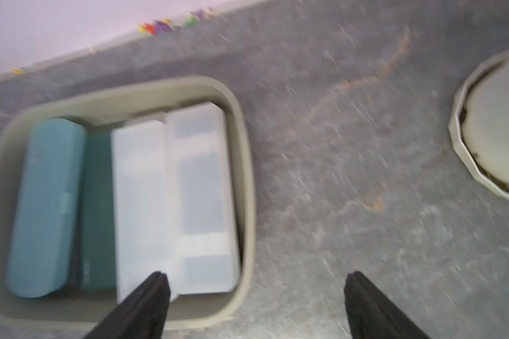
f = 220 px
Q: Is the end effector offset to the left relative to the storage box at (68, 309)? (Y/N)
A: N
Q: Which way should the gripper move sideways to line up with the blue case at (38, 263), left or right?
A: left
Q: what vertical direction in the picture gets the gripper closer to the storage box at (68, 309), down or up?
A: down
